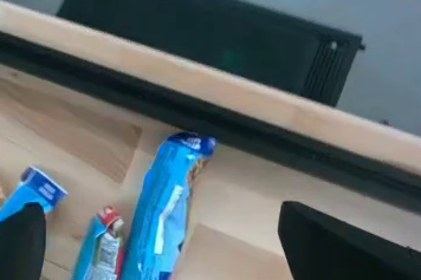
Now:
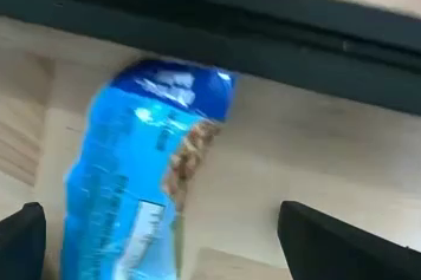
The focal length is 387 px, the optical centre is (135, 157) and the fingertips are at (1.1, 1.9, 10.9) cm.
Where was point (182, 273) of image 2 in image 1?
[187, 232]
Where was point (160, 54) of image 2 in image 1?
[188, 131]
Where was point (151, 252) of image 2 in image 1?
[175, 213]
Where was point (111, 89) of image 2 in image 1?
[167, 141]
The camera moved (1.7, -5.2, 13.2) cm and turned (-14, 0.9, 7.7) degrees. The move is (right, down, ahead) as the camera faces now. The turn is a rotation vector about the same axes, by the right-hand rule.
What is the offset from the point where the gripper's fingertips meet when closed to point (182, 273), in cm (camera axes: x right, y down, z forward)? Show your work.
Same point in image 1: (187, 232)
Lens distortion: small
Without the rotation = (187, 232) rotated by (14, -0.9, -7.7) degrees = (183, 130)
Disparity in y = 130 - 273 = -143 px
Pixels from centre = 130 - 157 = -27 px
Depth = (focal length · move down - pixels from centre · move ahead) / disparity = (387 · (-5.2) - (-27) · 13.2) / (-143) = (-2012.4 - (-356.4)) / (-143) = -1656 / (-143) = 11.6 cm
Right of the camera = (x - centre x) · depth / focal length = (182 - 135) · 11.6 / 387 = 1.4 cm
Down from the camera = (y - centre y) · depth / focal length = (273 - 157) · 11.6 / 387 = 3.5 cm
From the fingertips = (right, down, depth) - fingertips = (1.4, 3.5, 11.6) - (1.1, 1.9, 10.9) = (0.3, 1.6, 0.7) cm
Between the fingers? maybe
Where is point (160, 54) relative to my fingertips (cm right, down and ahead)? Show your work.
Same point in image 1: (188, 131)
Lens distortion: small
Without the rotation = (188, 131) rotated by (14, -0.9, -7.7) degrees = (174, 26)
Disparity in y = 26 - 54 = -28 px
Pixels from centre = 26 - 157 = -131 px
Depth = (focal length · move down - pixels from centre · move ahead) / disparity = (387 · (-5.2) - (-131) · 13.2) / (-28) = (-2012.4 - (-1729.2)) / (-28) = -283.2 / (-28) = 10.1 cm
Right of the camera = (x - centre x) · depth / focal length = (160 - 135) · 10.1 / 387 = 0.7 cm
Down from the camera = (y - centre y) · depth / focal length = (54 - 157) · 10.1 / 387 = -2.7 cm
From the fingertips = (right, down, depth) - fingertips = (0.7, -2.7, 10.1) - (1.1, 1.9, 10.9) = (-0.4, -4.6, -0.8) cm
Between the fingers? no
